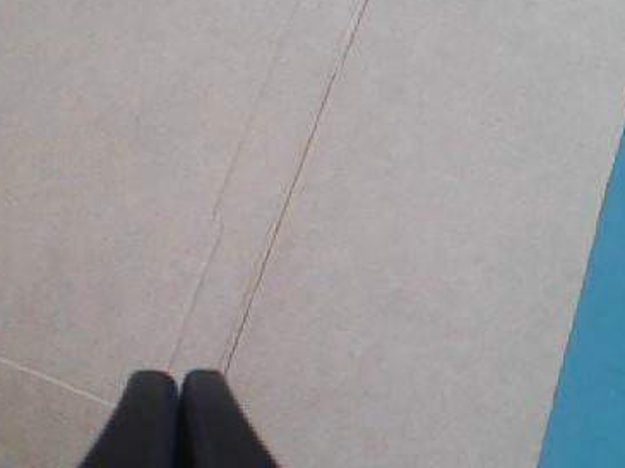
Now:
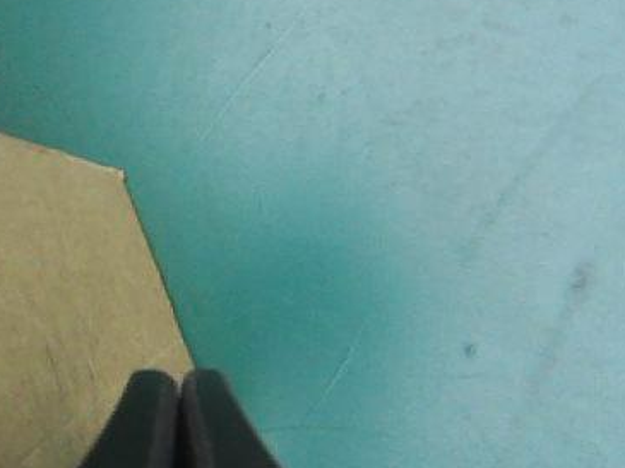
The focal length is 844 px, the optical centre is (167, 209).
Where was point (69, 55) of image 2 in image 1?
out of view
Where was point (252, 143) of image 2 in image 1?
out of view
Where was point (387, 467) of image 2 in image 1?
out of view
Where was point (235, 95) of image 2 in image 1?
out of view
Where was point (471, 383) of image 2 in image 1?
out of view
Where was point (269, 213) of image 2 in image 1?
out of view
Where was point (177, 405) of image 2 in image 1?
on the gripper
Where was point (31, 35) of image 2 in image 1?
out of view
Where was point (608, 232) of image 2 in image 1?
out of view
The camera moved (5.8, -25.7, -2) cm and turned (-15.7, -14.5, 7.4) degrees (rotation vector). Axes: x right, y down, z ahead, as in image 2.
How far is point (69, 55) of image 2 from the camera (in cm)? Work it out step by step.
Same point in image 1: out of view, so can't triangulate
Depth ≈ 27.1 cm
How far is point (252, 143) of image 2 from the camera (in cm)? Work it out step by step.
Same point in image 1: out of view, so can't triangulate
Depth ≈ 26.2 cm
